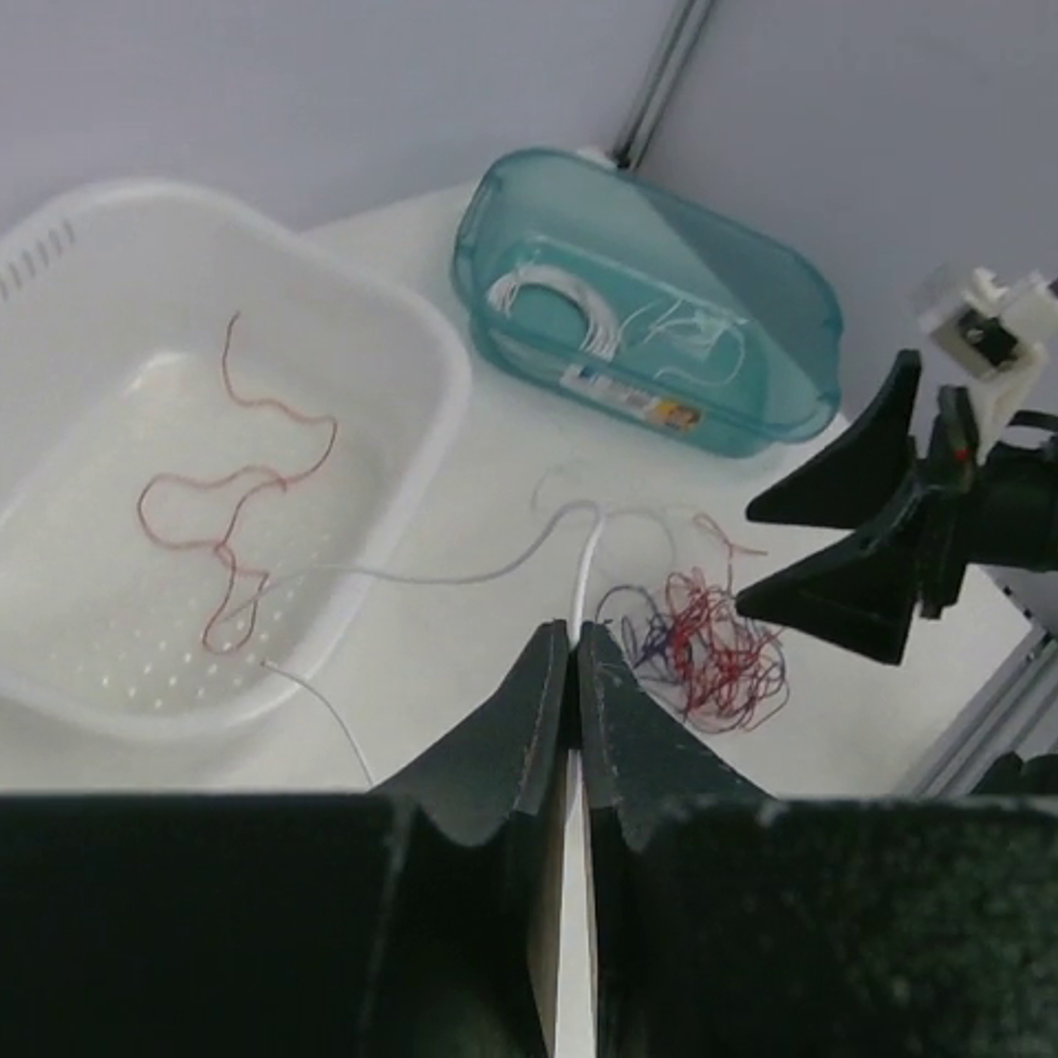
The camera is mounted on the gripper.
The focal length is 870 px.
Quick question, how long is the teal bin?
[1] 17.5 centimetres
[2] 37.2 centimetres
[2]
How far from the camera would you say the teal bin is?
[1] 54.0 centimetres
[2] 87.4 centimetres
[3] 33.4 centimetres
[2]
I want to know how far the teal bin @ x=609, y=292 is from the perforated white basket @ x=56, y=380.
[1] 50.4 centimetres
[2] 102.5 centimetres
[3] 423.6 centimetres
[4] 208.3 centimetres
[1]
